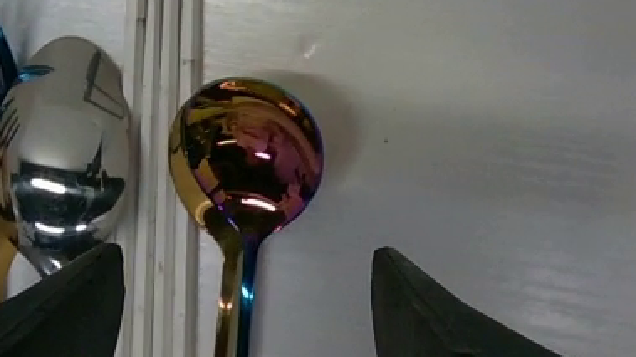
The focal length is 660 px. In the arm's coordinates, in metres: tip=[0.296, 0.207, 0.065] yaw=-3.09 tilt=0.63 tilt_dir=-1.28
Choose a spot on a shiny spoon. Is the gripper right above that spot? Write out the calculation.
Shiny spoon: at (245, 141)
Spot straight below the gripper: (267, 222)
Gap right in the picture ≈ -0.005 m
Gap up in the picture ≈ 0.022 m
Picture right, in the arm's axes = (cos(yaw), sin(yaw)) = (cos(-3.09), sin(-3.09)) = (-0.999, -0.052)
Picture up, in the arm's axes = (-sin(yaw), cos(yaw)) = (0.052, -0.999)
Move = gap right · picture right + gap up · picture up = -0.005 · (-0.999, -0.052) + 0.022 · (0.052, -0.999) = (0.006, -0.022) m
Target = tip + move = (0.296, 0.207) + (0.006, -0.022) = (0.302, 0.185) m
Distance to move = √(0.006² + (-0.022)²) = 0.023 m
Lined up (within 0.02 m)? 0.023 ≥ 0.02, so no
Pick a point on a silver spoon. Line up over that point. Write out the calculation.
Silver spoon: at (62, 136)
Spot straight below the gripper: (267, 222)
Gap right in the picture ≈ -0.061 m
Gap up in the picture ≈ 0.020 m
Picture right, in the arm's axes = (cos(yaw), sin(yaw)) = (cos(-3.09), sin(-3.09)) = (-0.999, -0.052)
Picture up, in the arm's axes = (-sin(yaw), cos(yaw)) = (0.052, -0.999)
Move = gap right · picture right + gap up · picture up = -0.061 · (-0.999, -0.052) + 0.020 · (0.052, -0.999) = (0.062, -0.017) m
Target = tip + move = (0.296, 0.207) + (0.062, -0.017) = (0.358, 0.190) m
Distance to move = √(0.062² + (-0.017)²) = 0.064 m
Lined up before the move (within 0.02 m)? 0.064 ≥ 0.02, so no
